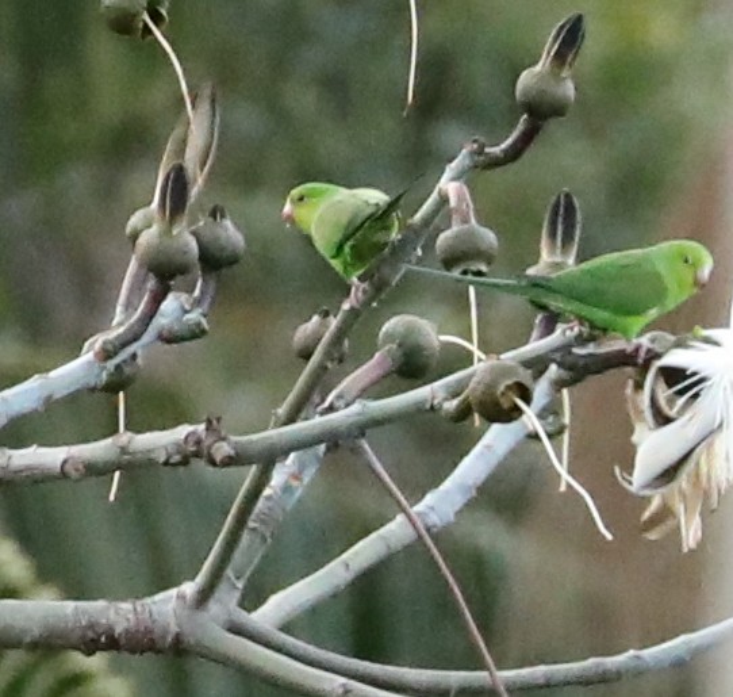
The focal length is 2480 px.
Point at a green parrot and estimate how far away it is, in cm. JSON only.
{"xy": [613, 286], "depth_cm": 171.7}
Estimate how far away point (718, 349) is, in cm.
170.3
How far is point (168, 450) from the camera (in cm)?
167.4
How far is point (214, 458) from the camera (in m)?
1.617
